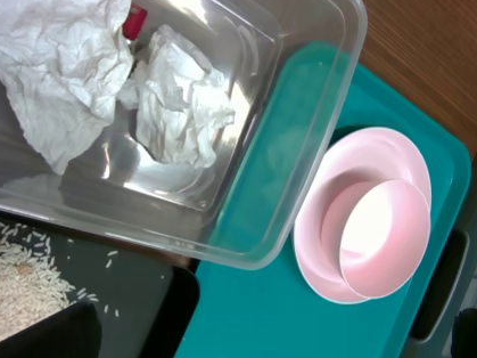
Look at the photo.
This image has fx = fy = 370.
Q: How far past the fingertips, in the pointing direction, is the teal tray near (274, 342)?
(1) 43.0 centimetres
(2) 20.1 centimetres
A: 2
